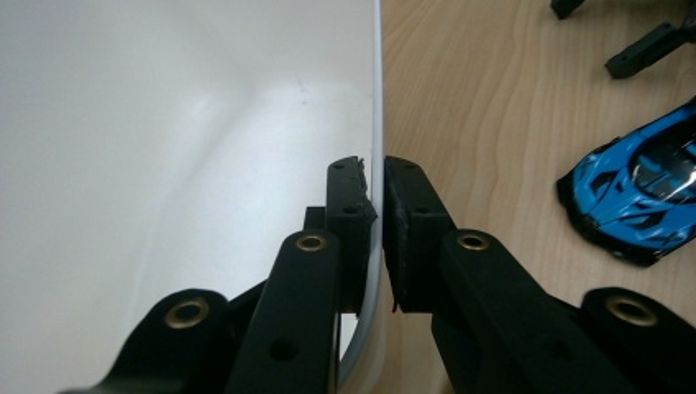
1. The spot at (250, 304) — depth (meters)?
roughly 0.071 m
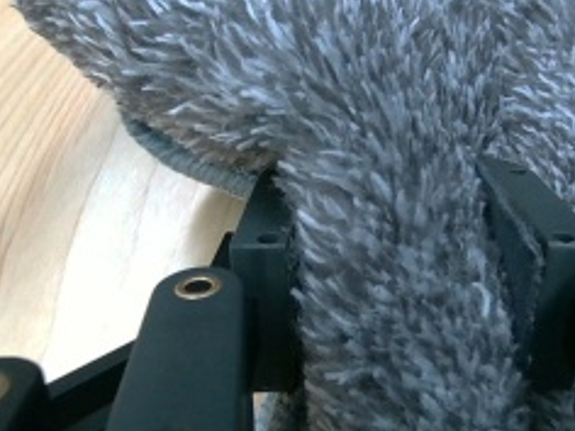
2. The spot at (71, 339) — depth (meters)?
roughly 0.136 m
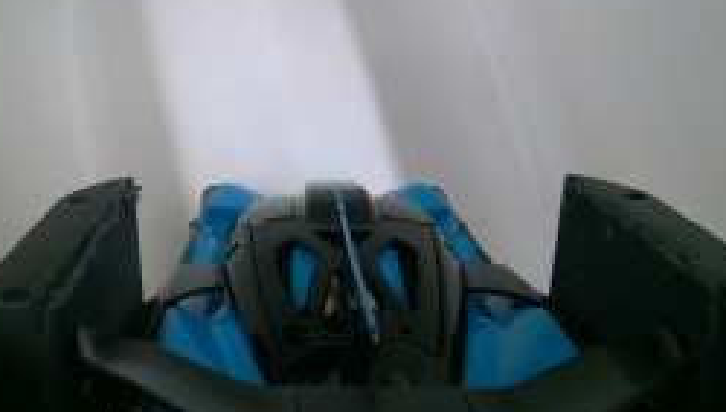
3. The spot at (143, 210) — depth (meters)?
roughly 0.209 m
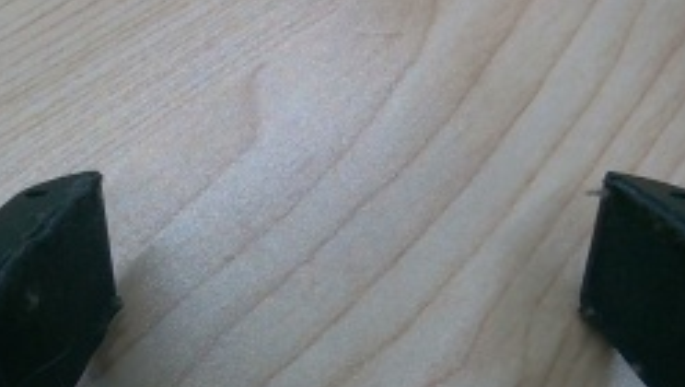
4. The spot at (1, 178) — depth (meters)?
roughly 0.110 m
